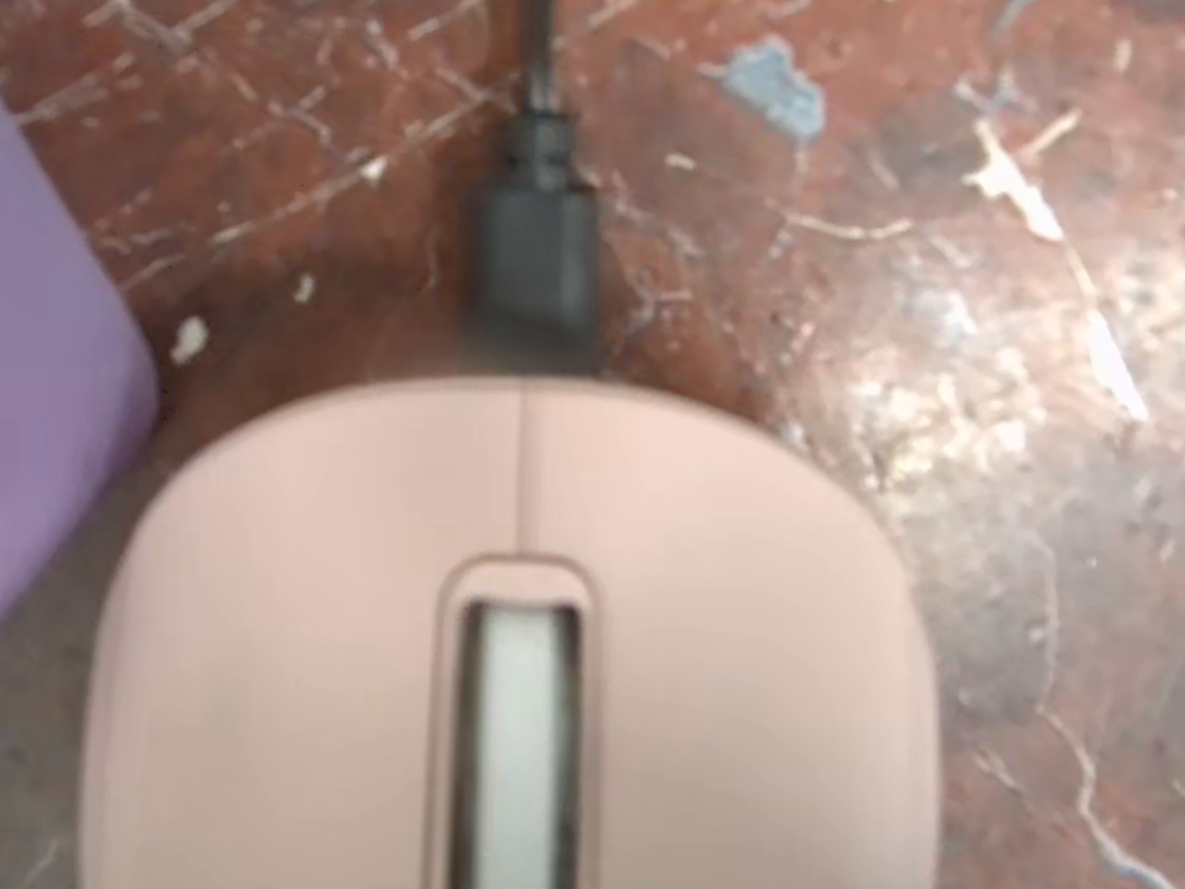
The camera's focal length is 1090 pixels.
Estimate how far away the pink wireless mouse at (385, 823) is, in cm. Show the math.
Physical span ≈ 5.4 cm
Edges: (81, 823), (938, 823)
Span in pixels = 938 - 81 = 857 px
Distance from the camera = focal length * physical span / span in pixels = 1090 * 5.4 / 857 = 6.9 cm
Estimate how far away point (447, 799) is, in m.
0.066
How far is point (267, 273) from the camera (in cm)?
8.7
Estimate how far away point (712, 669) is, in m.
0.067
